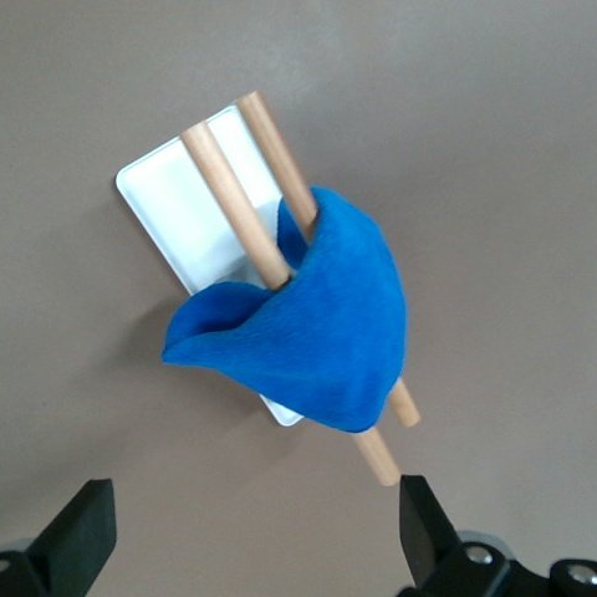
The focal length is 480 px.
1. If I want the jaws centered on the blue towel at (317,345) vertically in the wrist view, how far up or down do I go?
3.4 centimetres up
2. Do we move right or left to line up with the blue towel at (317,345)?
right
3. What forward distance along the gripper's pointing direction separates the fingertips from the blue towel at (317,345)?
around 8.6 centimetres
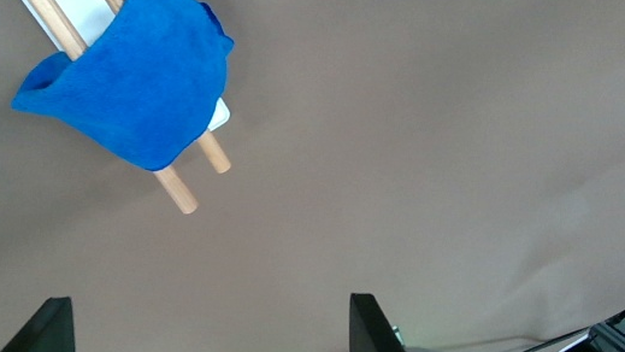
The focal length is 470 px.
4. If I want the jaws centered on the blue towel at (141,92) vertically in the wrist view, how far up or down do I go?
7.2 centimetres up
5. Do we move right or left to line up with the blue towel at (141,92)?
left
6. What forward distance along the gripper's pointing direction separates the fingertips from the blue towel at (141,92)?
around 18.1 centimetres
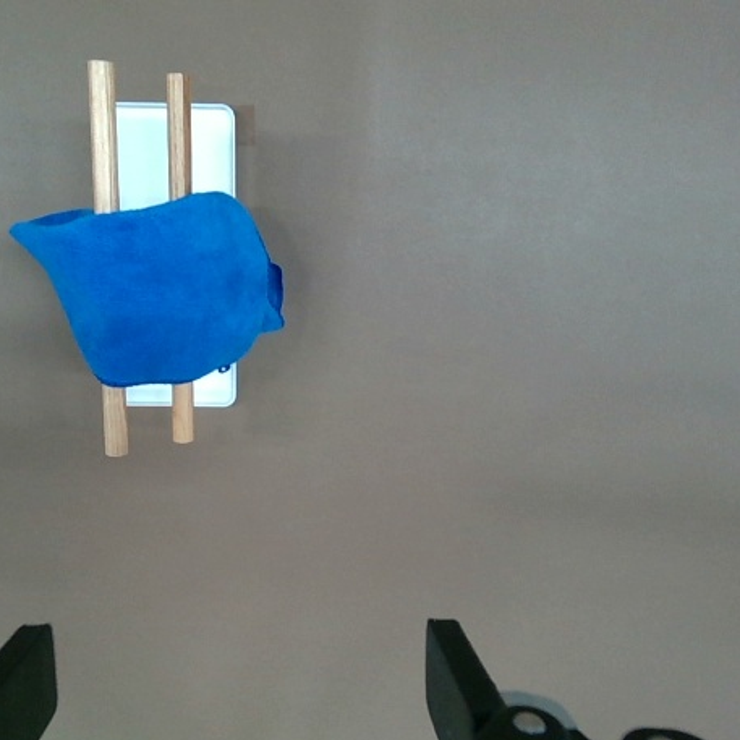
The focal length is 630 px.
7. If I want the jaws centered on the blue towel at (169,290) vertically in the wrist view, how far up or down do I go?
10.7 centimetres up
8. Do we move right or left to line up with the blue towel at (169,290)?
left
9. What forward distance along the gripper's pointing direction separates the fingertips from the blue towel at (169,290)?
around 23.9 centimetres
